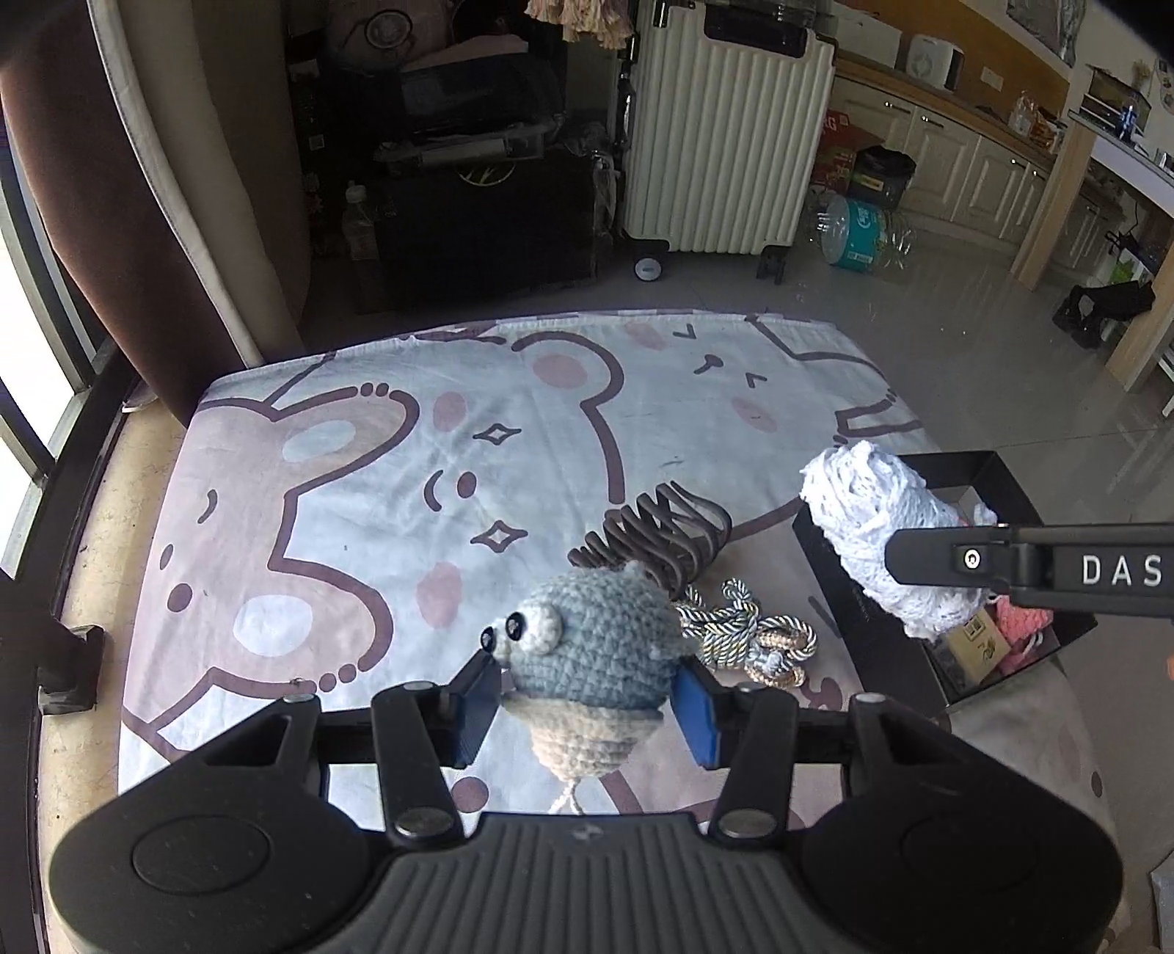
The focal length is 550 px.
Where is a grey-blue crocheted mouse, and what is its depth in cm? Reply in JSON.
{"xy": [595, 639], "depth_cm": 13.3}
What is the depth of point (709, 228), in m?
0.87
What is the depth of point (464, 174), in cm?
66.4
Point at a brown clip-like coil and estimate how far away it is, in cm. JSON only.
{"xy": [661, 540], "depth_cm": 32.3}
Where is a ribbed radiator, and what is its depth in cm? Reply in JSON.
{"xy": [727, 133], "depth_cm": 71.2}
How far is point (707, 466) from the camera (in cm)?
41.6
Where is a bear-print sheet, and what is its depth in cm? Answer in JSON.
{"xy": [353, 514], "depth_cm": 37.4}
